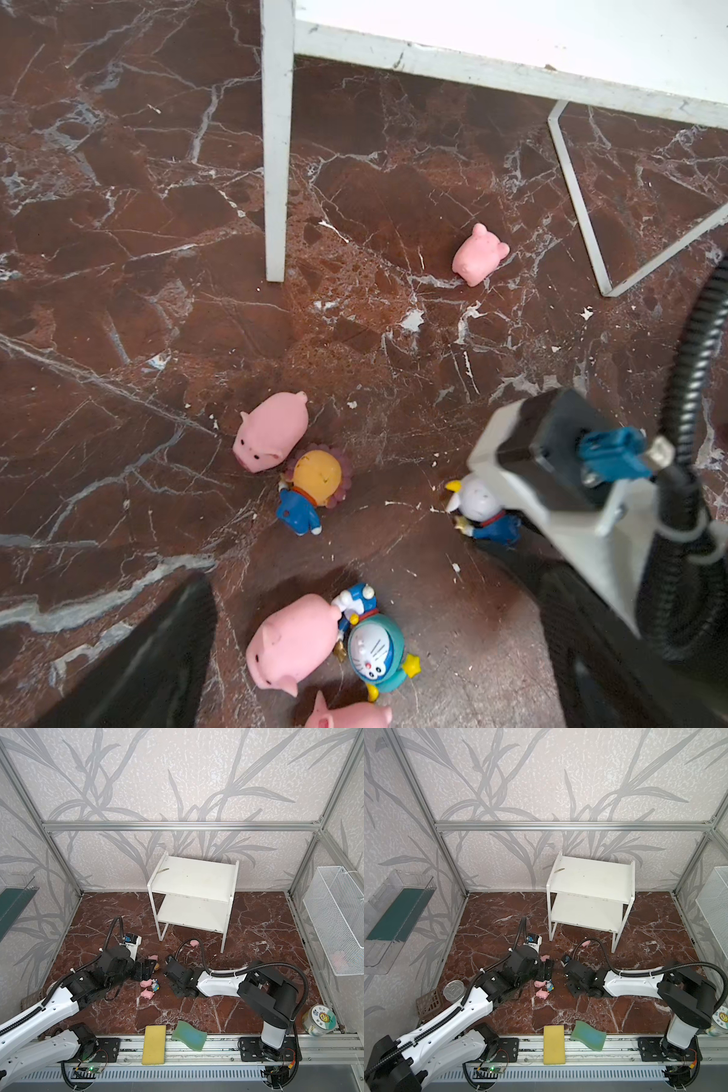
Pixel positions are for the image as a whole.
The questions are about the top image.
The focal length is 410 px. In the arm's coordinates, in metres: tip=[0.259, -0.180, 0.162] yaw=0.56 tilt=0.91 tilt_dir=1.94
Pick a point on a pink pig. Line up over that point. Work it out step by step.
Pink pig: at (292, 644)
Going straight down, the gripper lands at: (310, 577)
Error right in the image ≈ -0.011 m
Error up in the image ≈ -0.026 m
Image right, in the arm's axes = (cos(yaw), sin(yaw)) = (cos(0.56), sin(0.56)) = (0.847, 0.531)
Image up, in the arm's axes = (-sin(yaw), cos(yaw)) = (-0.531, 0.847)
Move = error right × image right + error up × image up = -0.011 × (0.847, 0.531) + (-0.026) × (-0.531, 0.847) = (0.004, -0.028) m
Goal = tip + move = (0.259, -0.180) + (0.004, -0.028) = (0.263, -0.208) m
Length of the move = √(0.004² + (-0.028)²) = 0.028 m
Lined up to begin with (within 0.02 m)? 0.028 ≥ 0.02, so no
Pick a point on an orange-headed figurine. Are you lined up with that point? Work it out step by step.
Orange-headed figurine: at (316, 480)
Going straight down, the gripper lands at: (310, 577)
Error right in the image ≈ -0.003 m
Error up in the image ≈ 0.046 m
Image right, in the arm's axes = (cos(yaw), sin(yaw)) = (cos(0.56), sin(0.56)) = (0.847, 0.531)
Image up, in the arm's axes = (-sin(yaw), cos(yaw)) = (-0.531, 0.847)
Move = error right × image right + error up × image up = -0.003 × (0.847, 0.531) + 0.046 × (-0.531, 0.847) = (-0.027, 0.037) m
Goal = tip + move = (0.259, -0.180) + (-0.027, 0.037) = (0.232, -0.143) m
Length of the move = √((-0.027)² + 0.037²) = 0.046 m
Lined up (within 0.02 m)? 0.046 ≥ 0.02, so no
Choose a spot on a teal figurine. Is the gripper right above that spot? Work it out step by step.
Teal figurine: at (375, 649)
Going straight down, the gripper lands at: (310, 577)
Error right in the image ≈ 0.029 m
Error up in the image ≈ -0.030 m
Image right, in the arm's axes = (cos(yaw), sin(yaw)) = (cos(0.56), sin(0.56)) = (0.847, 0.531)
Image up, in the arm's axes = (-sin(yaw), cos(yaw)) = (-0.531, 0.847)
Move = error right × image right + error up × image up = 0.029 × (0.847, 0.531) + (-0.030) × (-0.531, 0.847) = (0.040, -0.010) m
Goal = tip + move = (0.259, -0.180) + (0.040, -0.010) = (0.299, -0.190) m
Length of the move = √(0.040² + (-0.010)²) = 0.041 m
Lined up (within 0.02 m)? 0.041 ≥ 0.02, so no
